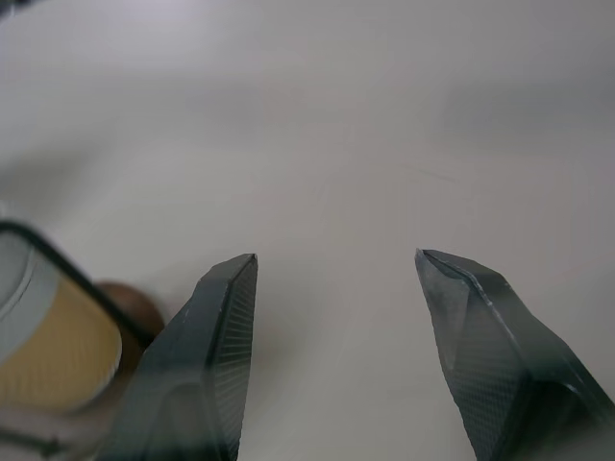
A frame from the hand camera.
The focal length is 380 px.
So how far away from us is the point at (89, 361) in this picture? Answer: I'd say 0.176 m.
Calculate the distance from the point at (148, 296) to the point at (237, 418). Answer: roughly 0.183 m
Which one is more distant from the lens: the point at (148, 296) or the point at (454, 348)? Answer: The point at (148, 296) is farther.
